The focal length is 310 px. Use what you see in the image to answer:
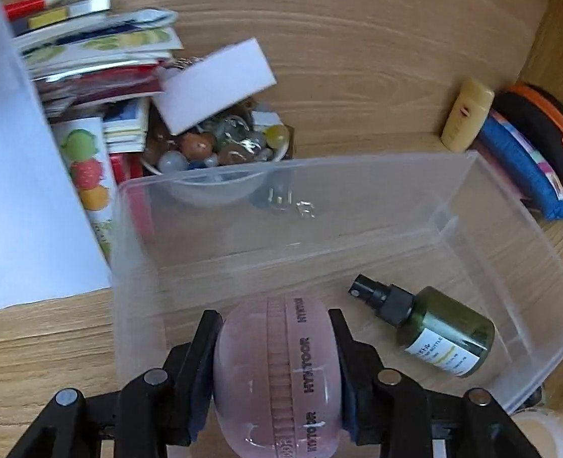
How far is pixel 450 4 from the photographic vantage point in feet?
0.753

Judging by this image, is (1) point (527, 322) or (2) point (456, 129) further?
(2) point (456, 129)

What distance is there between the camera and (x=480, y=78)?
325mm

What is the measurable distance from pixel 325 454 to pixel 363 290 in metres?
0.112

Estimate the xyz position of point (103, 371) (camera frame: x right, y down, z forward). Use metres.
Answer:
(-0.102, 0.081, 0.144)

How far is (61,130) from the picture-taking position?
11.2 cm

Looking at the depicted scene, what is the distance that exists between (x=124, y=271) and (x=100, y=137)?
66 mm

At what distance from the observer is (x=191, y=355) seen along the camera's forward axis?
0.278 feet

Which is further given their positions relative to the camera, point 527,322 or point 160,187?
point 527,322

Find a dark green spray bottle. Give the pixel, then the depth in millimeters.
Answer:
(440, 330), 149 millimeters

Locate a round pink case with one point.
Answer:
(279,383)

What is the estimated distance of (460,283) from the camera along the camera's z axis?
22.0 cm

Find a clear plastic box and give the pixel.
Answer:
[526,236]

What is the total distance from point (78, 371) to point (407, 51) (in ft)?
1.286

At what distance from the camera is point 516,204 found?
0.178 metres

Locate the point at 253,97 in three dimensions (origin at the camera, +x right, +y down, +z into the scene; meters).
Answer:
(-0.024, -0.116, 0.256)

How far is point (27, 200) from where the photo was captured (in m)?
0.110

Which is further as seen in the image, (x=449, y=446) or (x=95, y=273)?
(x=95, y=273)

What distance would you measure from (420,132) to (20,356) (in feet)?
1.554

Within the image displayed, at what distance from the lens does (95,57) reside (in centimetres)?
9.9
